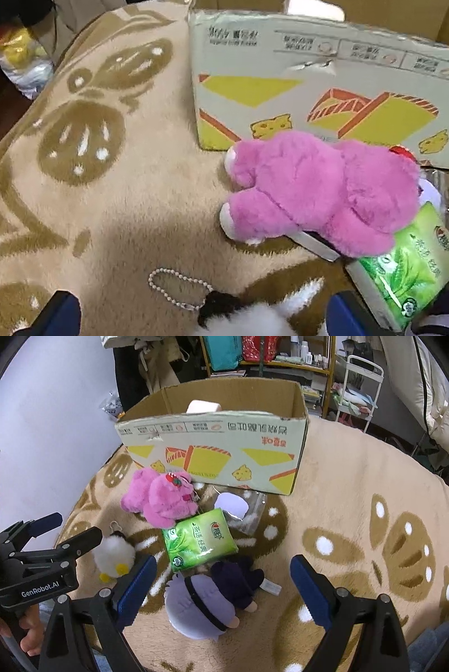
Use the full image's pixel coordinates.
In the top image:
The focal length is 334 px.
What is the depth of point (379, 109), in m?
0.187
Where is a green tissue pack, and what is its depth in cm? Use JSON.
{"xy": [408, 277], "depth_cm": 16.5}
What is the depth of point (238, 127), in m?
0.219
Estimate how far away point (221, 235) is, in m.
0.215
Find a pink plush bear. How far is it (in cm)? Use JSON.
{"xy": [322, 190], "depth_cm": 16.0}
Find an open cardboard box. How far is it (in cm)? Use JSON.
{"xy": [348, 89], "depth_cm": 17.8}
